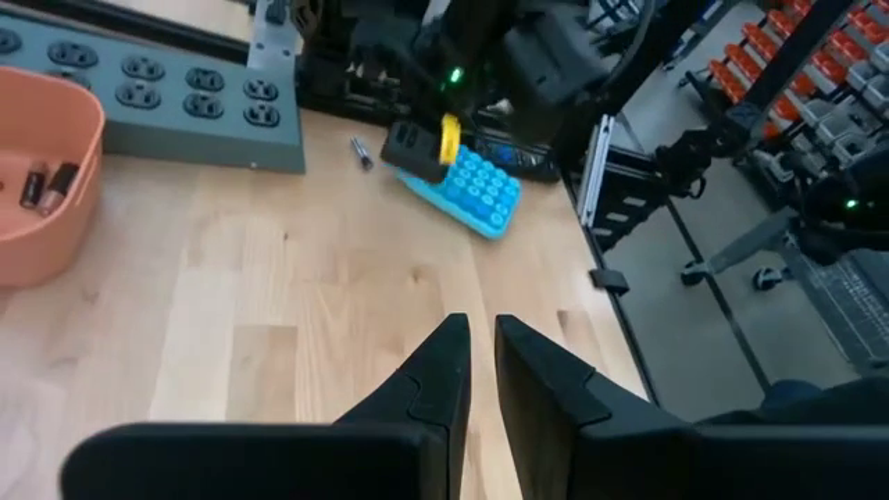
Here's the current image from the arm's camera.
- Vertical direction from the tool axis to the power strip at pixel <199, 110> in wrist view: up
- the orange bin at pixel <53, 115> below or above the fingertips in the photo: above
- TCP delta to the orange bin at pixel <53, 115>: left 31 centimeters, up 4 centimeters and forward 26 centimeters
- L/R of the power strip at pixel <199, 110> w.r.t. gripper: left
